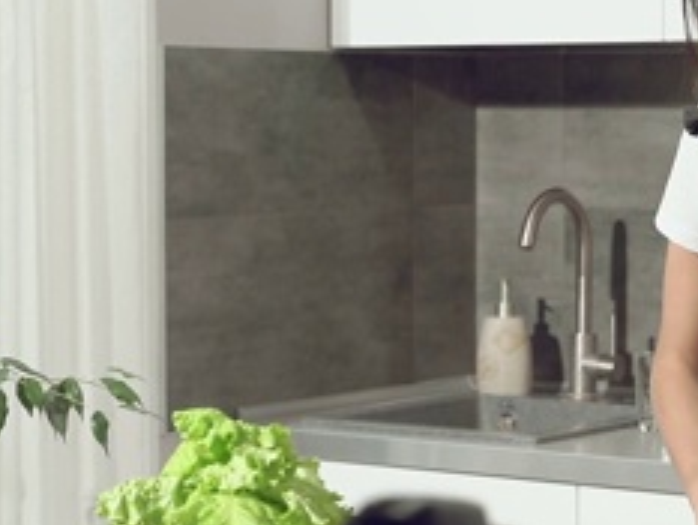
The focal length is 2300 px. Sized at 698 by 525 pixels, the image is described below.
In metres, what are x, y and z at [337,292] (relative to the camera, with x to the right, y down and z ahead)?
(-0.02, 0.05, 3.91)

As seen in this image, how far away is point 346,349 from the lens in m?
3.94

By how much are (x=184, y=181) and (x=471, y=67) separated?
0.76m

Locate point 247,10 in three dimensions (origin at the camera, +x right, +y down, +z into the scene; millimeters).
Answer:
(-162, -403, 3696)

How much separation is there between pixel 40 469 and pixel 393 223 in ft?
3.23

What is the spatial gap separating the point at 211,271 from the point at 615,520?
31.9 inches

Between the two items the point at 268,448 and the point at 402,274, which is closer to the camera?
the point at 268,448

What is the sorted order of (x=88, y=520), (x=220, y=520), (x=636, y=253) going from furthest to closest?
(x=636, y=253) > (x=88, y=520) > (x=220, y=520)

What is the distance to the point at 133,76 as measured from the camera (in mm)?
3407

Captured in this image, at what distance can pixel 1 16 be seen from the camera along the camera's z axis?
3.23 m

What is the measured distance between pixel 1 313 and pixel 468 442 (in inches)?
27.6

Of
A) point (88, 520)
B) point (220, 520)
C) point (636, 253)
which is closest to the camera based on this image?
point (220, 520)

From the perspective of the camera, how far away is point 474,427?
12.9ft

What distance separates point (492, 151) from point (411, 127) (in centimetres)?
17

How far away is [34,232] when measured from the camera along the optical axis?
10.8 ft

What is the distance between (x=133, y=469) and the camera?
343cm

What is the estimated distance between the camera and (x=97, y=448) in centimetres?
337

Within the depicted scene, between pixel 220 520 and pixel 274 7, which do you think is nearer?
pixel 220 520

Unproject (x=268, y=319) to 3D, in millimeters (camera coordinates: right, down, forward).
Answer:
(-132, 93, 3774)

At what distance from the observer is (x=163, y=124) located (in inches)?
140

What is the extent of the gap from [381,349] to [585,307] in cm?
38

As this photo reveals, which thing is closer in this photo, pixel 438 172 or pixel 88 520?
pixel 88 520

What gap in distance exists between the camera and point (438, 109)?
161 inches
